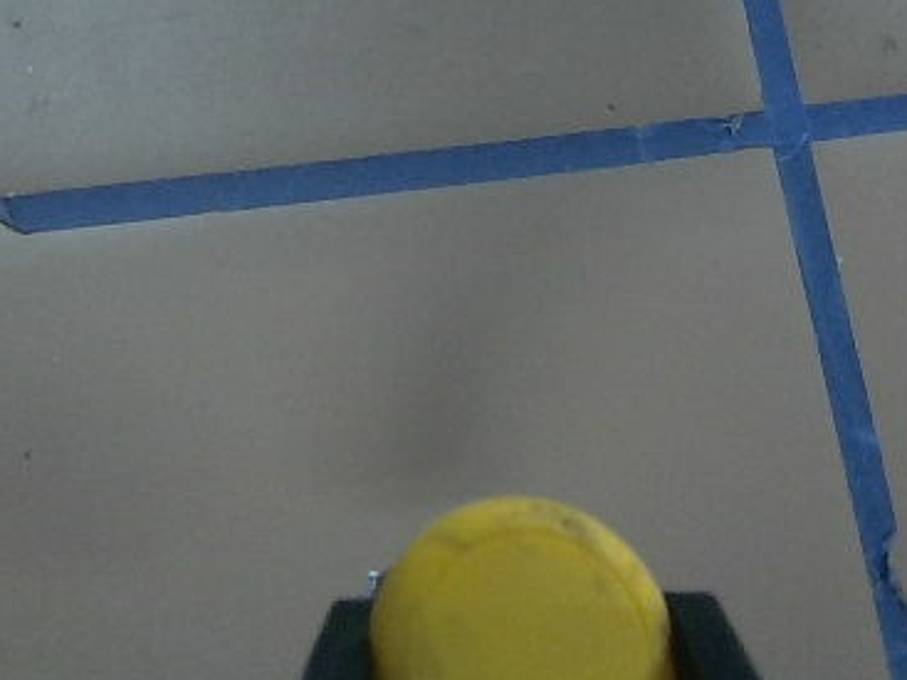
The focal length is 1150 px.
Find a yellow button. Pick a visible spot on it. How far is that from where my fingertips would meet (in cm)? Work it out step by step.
Where the fingertips would meet: pixel (517, 671), depth ≈ 16.0 cm
Yellow button: pixel (522, 673), depth ≈ 13.6 cm
Ahead = object depth - fingertip depth = 13.6 - 16.0 = -2.4 cm
Right of the fingertips ≈ -0.1 cm
Down from the fingertips ≈ -0.8 cm
Total distance = √(ahead² + right² + down²) = √((-2.4)² + (-0.1)² + (-0.8)²) = 2.5 cm
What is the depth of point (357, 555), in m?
0.270
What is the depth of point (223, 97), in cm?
29.1
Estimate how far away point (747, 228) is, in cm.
29.3
